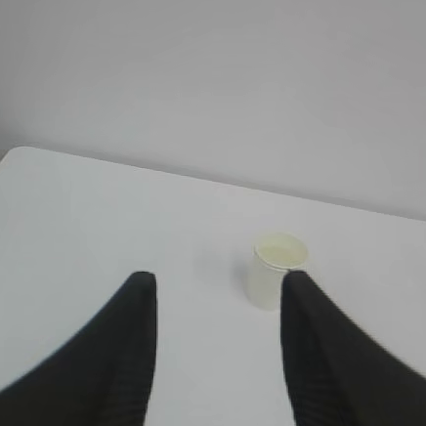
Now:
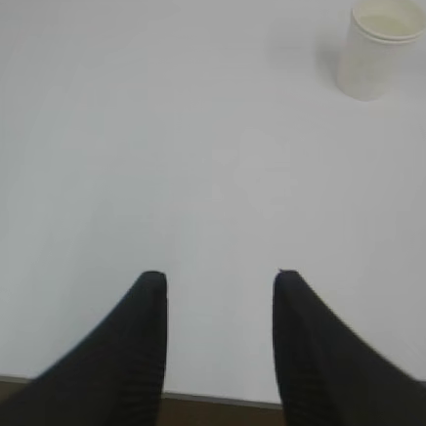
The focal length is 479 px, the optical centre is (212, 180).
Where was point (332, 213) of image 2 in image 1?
[238, 409]
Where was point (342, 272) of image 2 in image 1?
out of view
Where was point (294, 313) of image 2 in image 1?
on the gripper
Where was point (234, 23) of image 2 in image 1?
[169, 241]
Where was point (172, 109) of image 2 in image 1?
hidden
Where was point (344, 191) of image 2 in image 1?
[248, 390]
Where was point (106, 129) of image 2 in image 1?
[56, 329]
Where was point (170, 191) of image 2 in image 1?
hidden
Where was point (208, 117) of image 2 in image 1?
hidden
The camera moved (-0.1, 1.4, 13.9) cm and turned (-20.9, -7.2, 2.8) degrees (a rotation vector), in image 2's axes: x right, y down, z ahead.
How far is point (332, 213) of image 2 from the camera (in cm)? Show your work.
In image 1: (238, 409)
Lens distortion: small
Corrected for the turn = (238, 409) rotated by (20.9, 7.2, -2.8) degrees = (301, 218)
Parallax in x = 301 − 332 = -31 px
Pixels from centre = 301 − 212 = 89 px
Depth = (focal length × move right − pixels from centre × move ahead) ÷ parallax = (479 × (-0.1) − 89 × 13.9) ÷ (-31) = (-47.9 − 1237.1) ÷ (-31) = -1285 ÷ (-31) = 41.5 cm
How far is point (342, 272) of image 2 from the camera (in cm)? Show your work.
In image 1: out of view, so can't triangulate
Depth ≈ 37.9 cm
